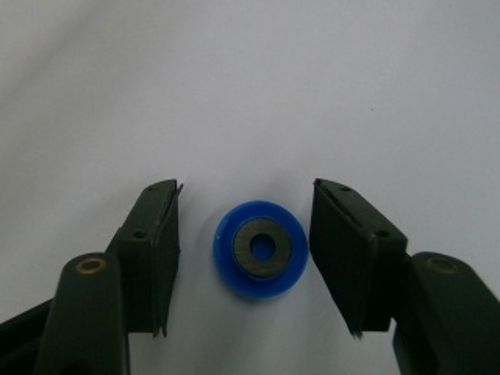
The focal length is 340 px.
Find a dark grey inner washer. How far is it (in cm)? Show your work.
Position in the image: (263, 269)
Edges: (262, 219), (262, 277)
Span in the image = 277 - 219 = 58 px
Real span ~ 1.8 cm
Distance from the camera = focal length * real span / span in the image = 340 * 1.8 / 58 = 10.6 cm
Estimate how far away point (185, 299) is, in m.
0.108
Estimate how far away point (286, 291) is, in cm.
11.1
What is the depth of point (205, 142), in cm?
12.1
